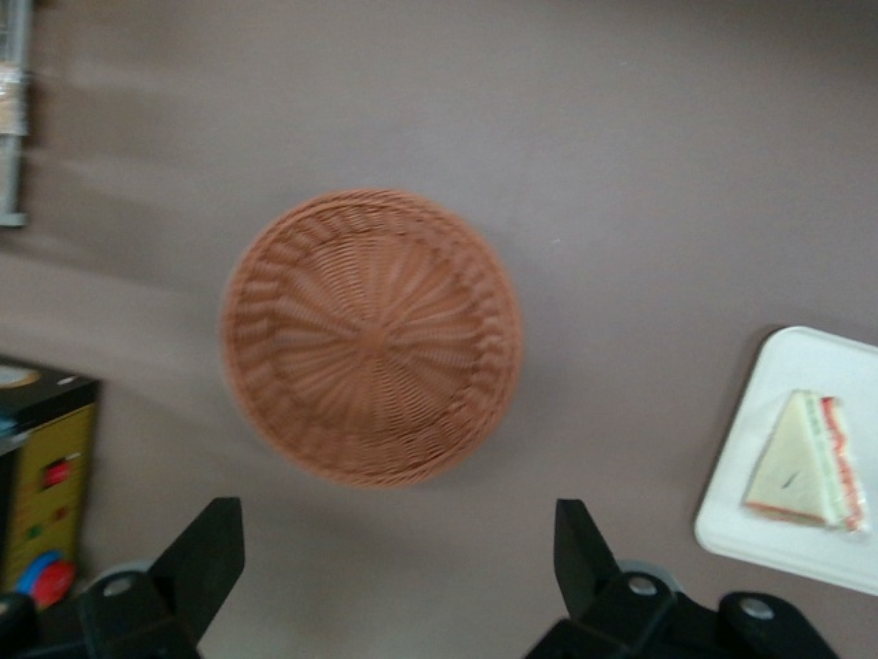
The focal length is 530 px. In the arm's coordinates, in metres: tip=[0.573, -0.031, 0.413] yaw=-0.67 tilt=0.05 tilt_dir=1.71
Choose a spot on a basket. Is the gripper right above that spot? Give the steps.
Basket: pixel (373, 323)
Where the gripper would land: (441, 335)
Offset right in the picture ≈ -0.070 m
Offset up in the picture ≈ 0.013 m
Picture right, in the arm's axes = (cos(yaw), sin(yaw)) = (cos(-0.67), sin(-0.67)) = (0.784, -0.621)
Picture up, in the arm's axes = (-sin(yaw), cos(yaw)) = (0.621, 0.784)
Move = offset right · picture right + offset up · picture up = -0.070 · (0.784, -0.621) + 0.013 · (0.621, 0.784) = (-0.047, 0.054) m
Goal = tip + move = (0.573, -0.031) + (-0.047, 0.054) = (0.526, 0.023) m
Distance to move = √((-0.047)² + 0.054²) = 0.072 m
Lined up (within 0.02 m)? 0.072 ≥ 0.02, so no
